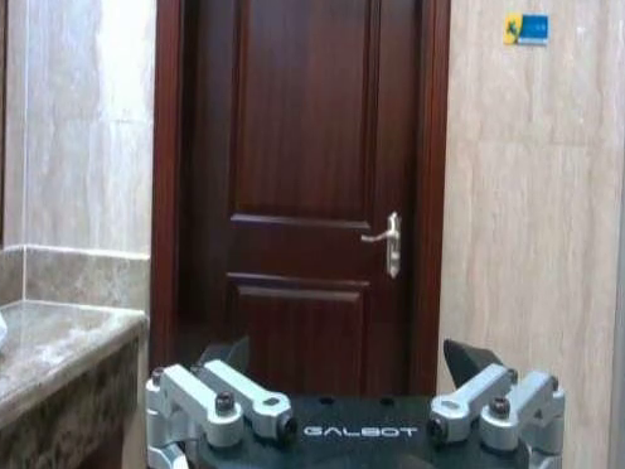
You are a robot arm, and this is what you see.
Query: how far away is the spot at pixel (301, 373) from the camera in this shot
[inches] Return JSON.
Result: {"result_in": 49.9}
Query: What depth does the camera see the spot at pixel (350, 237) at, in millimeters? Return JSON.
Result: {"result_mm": 1237}
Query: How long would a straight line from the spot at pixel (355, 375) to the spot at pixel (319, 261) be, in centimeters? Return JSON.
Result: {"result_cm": 28.3}
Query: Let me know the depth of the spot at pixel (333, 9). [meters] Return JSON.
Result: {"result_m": 1.211}
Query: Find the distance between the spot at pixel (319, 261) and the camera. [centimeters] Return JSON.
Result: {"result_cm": 124.6}
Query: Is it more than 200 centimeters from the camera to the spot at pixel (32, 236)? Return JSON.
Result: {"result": false}
